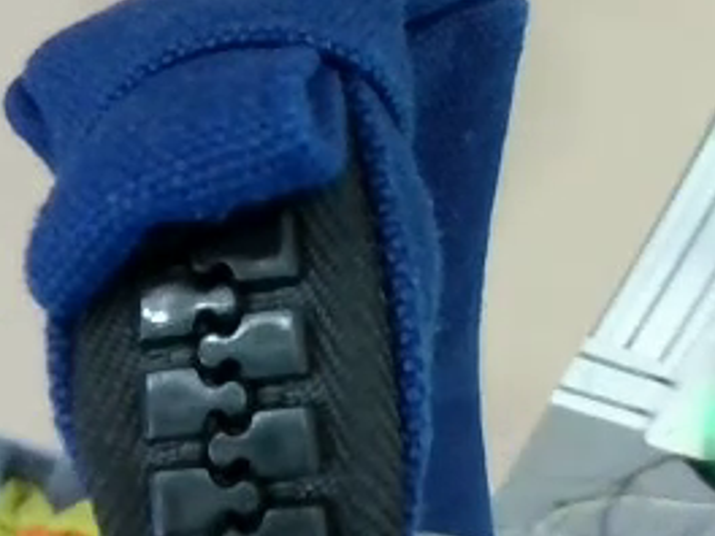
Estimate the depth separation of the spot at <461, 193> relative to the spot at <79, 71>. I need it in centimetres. 4.3
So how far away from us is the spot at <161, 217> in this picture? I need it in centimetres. 7.2
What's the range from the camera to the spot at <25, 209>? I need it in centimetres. 44.2
